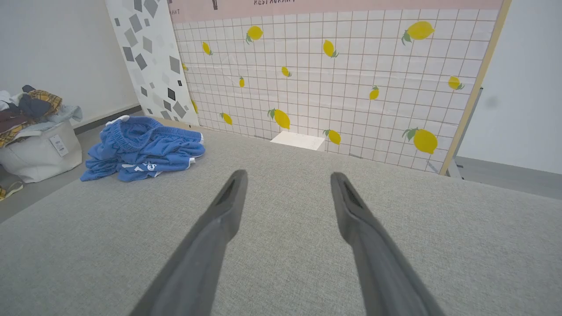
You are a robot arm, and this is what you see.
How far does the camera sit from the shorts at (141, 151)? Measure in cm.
about 35.5 cm
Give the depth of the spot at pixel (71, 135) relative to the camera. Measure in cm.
about 118.8 cm
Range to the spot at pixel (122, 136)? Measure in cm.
about 32.5 cm
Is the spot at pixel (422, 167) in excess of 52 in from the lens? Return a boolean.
false
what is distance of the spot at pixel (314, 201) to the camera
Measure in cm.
about 30.4 cm
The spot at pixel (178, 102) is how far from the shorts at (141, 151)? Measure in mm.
about 1079 mm
